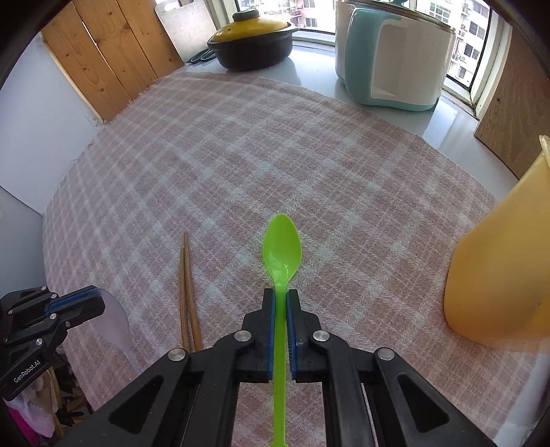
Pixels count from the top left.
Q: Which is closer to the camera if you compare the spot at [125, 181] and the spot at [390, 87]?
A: spot at [390, 87]
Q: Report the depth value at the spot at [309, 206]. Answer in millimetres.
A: 178
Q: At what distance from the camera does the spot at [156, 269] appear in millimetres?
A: 180
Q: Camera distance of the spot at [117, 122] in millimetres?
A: 330
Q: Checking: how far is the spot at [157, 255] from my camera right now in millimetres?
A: 184
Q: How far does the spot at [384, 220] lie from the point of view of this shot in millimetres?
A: 164
